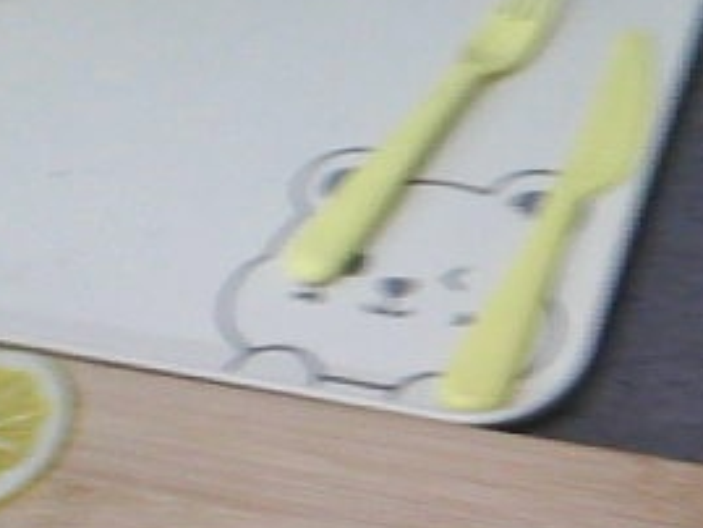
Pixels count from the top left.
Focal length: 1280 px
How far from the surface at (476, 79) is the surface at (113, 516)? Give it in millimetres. ~206 millimetres
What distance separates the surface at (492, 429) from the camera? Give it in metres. ~0.38 metres
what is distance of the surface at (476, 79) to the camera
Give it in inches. ~19 inches
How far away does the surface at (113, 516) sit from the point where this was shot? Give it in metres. ~0.37 metres
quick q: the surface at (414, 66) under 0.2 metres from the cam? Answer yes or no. No
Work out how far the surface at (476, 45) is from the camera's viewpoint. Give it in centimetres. ~48 centimetres
